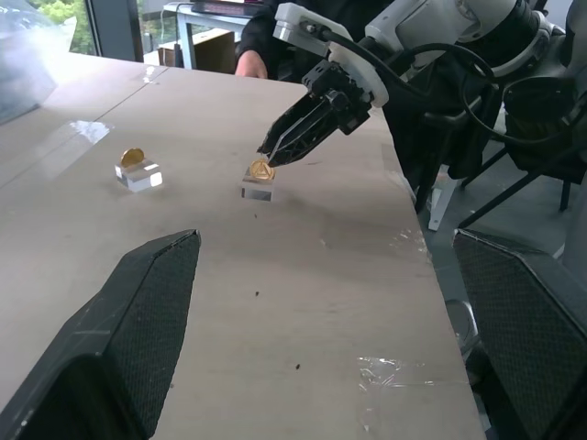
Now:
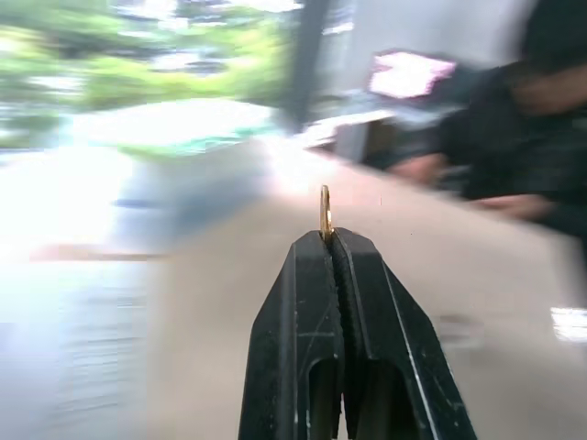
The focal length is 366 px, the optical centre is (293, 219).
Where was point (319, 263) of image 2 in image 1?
on the gripper
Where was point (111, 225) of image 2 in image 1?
out of view
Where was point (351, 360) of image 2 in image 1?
on the gripper
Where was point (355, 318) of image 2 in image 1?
on the gripper
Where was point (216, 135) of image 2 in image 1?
out of view
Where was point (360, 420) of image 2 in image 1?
on the gripper
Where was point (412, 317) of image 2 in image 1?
on the gripper
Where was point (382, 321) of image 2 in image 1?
on the gripper
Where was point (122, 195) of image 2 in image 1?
out of view
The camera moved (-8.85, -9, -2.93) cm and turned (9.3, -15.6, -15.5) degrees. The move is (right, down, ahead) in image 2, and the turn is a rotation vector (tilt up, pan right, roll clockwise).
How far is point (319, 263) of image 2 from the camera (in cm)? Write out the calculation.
Match in image 1: it moves with the camera, so can't triangulate
Estimated depth ≈ 7.5 cm
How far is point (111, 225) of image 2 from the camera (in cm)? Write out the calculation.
Match in image 1: out of view, so can't triangulate
Estimated depth ≈ 35.2 cm
